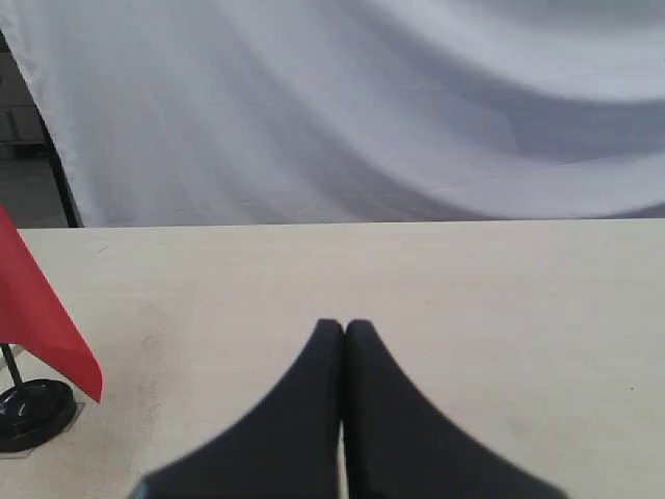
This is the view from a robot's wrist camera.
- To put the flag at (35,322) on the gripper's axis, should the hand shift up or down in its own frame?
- Down
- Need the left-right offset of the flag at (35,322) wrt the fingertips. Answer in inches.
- Left 7.1 inches
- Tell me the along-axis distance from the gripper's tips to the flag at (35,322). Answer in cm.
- 17.9 centimetres
